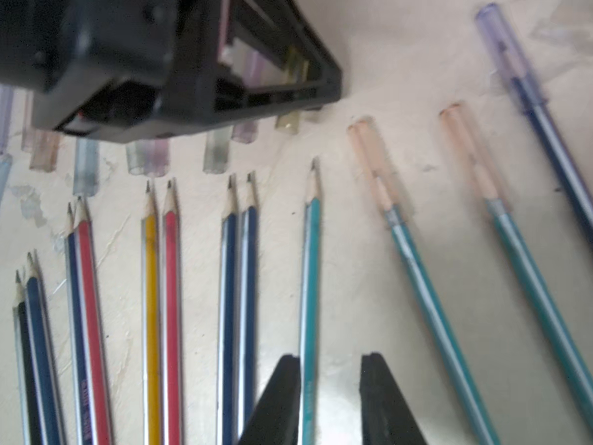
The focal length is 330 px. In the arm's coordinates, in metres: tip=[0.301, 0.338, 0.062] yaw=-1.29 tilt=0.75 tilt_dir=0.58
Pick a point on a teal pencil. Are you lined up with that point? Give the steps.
Teal pencil: pixel (466, 141)
Going straight down, the gripper lands at: (362, 347)
Error right in the picture: about 0.046 m
Error up in the picture: about 0.078 m
Picture right, in the arm's axes = (cos(yaw), sin(yaw)) = (cos(-1.29), sin(-1.29)) = (0.277, -0.961)
Picture up, in the arm's axes = (-sin(yaw), cos(yaw)) = (0.961, 0.277)
Move = error right * picture right + error up * picture up = 0.046 * (0.277, -0.961) + 0.078 * (0.961, 0.277) = (0.088, -0.023) m
New position = tip + move = (0.301, 0.338) + (0.088, -0.023) = (0.389, 0.315) m
Distance to move = sqrt(0.088^2 + (-0.023)^2) = 0.091 m
Lined up (within 0.02 m)? 0.091 >= 0.02, so no
